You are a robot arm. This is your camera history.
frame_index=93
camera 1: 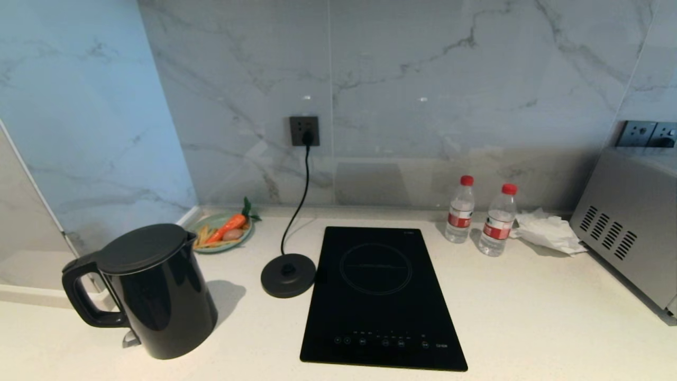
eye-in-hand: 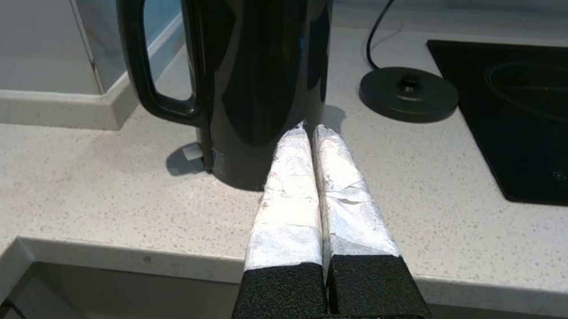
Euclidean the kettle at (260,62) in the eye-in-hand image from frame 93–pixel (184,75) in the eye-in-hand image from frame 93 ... 352 mm
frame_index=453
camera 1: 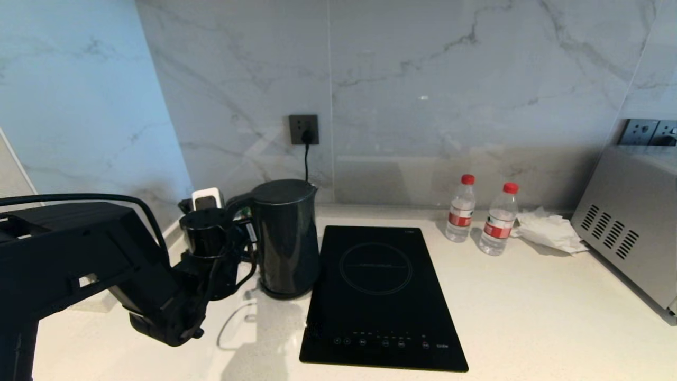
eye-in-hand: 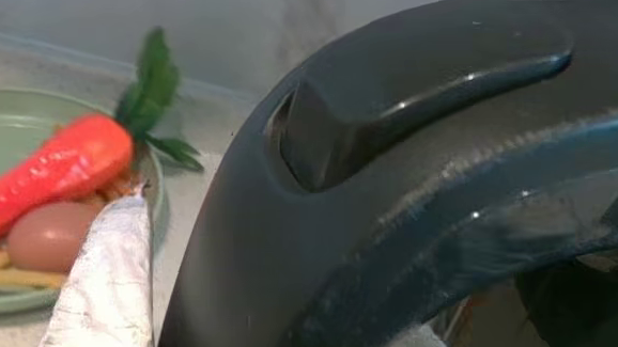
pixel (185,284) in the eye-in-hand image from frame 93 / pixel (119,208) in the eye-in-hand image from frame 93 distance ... 101 mm
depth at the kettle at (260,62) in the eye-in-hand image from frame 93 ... 281 mm
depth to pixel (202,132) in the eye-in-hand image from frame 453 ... 470 mm
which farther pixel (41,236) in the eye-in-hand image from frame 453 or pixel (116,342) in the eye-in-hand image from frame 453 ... pixel (41,236) in the eye-in-hand image from frame 453
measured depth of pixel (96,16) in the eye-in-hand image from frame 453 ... 439 mm
